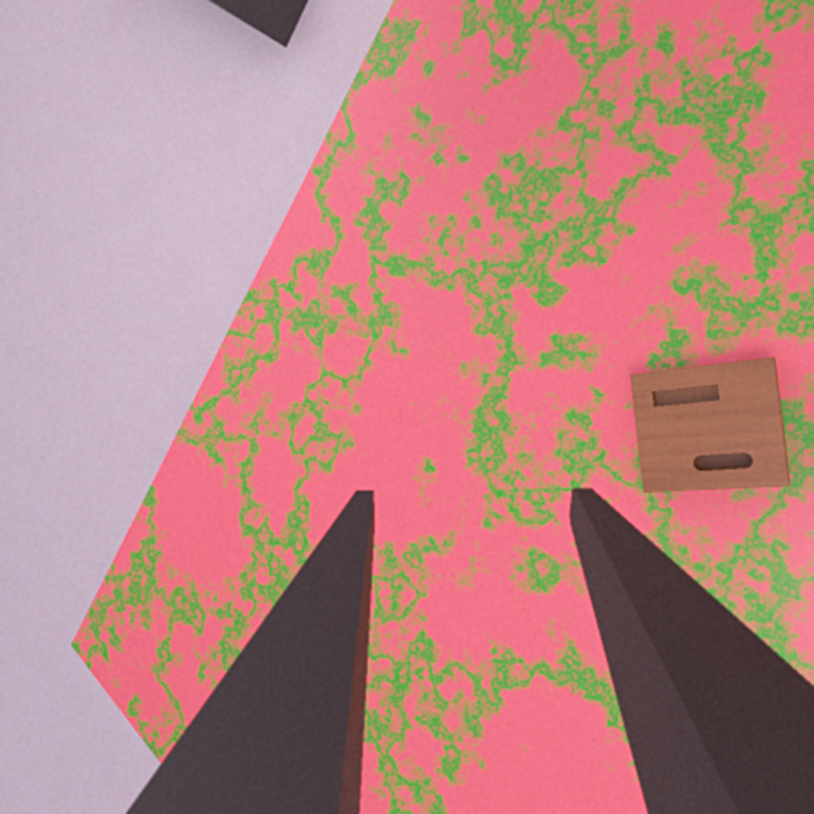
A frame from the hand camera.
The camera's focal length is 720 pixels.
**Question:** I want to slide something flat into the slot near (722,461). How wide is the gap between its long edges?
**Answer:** approximately 0.009 meters

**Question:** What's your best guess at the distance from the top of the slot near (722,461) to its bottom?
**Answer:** approximately 0.014 meters

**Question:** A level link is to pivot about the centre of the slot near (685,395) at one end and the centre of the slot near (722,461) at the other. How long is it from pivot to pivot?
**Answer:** approximately 0.042 meters

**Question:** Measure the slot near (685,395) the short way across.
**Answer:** approximately 0.009 meters

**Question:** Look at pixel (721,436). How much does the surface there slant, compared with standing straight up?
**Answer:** approximately 90 degrees

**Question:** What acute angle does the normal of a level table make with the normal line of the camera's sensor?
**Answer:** approximately 29 degrees

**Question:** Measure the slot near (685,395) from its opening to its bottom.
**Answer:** approximately 0.009 meters

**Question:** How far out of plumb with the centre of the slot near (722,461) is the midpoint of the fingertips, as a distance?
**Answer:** approximately 0.026 meters

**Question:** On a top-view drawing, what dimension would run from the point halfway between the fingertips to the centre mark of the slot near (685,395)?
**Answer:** approximately 0.017 meters

